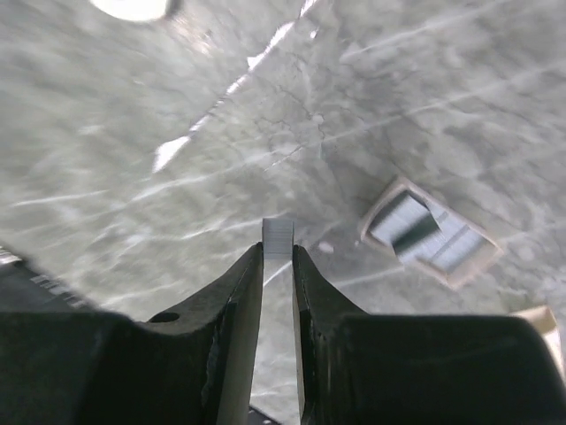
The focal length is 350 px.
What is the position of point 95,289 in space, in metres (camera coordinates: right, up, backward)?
(-0.113, -0.046, -0.202)

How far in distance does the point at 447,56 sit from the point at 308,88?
5.3 cm

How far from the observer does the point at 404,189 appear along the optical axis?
0.473 feet

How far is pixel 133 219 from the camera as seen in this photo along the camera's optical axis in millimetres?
175

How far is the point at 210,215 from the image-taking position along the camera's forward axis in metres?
0.171

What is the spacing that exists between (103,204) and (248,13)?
11.3cm

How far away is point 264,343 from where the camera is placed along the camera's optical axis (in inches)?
8.51

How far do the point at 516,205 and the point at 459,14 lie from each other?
8.8 centimetres

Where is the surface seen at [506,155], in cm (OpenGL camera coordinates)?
(9.2, 2.3, -14.6)

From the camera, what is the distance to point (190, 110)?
0.476 ft

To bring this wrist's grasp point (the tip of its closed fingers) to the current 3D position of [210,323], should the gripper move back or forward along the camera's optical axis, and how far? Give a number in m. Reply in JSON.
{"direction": "back", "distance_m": 0.082}

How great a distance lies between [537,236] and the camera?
165 millimetres

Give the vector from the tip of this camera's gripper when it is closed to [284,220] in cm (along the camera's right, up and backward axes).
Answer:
(0.3, 1.3, -1.9)

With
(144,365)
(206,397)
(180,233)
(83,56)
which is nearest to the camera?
(144,365)

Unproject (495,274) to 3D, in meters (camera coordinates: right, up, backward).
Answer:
(0.106, -0.033, -0.178)

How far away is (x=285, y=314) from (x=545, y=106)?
0.159m

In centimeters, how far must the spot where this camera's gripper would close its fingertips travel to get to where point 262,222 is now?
2.7

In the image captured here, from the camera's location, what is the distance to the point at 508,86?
0.132 metres

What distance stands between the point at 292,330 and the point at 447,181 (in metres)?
0.122

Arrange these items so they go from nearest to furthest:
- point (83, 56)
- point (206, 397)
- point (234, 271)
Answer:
point (206, 397)
point (234, 271)
point (83, 56)

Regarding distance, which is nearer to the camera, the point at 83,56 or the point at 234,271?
the point at 234,271

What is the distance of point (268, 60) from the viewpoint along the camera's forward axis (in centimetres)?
13.3

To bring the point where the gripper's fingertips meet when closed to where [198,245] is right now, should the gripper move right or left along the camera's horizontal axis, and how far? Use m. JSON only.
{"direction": "left", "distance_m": 0.042}

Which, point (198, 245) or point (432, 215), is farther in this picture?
point (198, 245)

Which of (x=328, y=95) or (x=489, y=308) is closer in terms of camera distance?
(x=328, y=95)

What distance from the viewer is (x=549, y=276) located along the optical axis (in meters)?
0.177

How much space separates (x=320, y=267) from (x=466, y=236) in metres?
0.072
